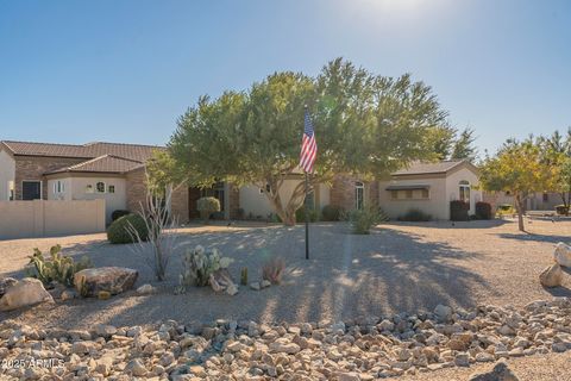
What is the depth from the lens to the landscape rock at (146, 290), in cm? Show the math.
Opposite edges: (136, 291), (155, 287)
Physical span across the view ≈ 33.6 cm
Apparent span = √((155 − 136)² + (291 − 287)²) = 19 px
Focal length ≈ 470 px
Depth = focal length × physical span ÷ apparent span = 470 × 33.6 ÷ 19 = 831.2 cm
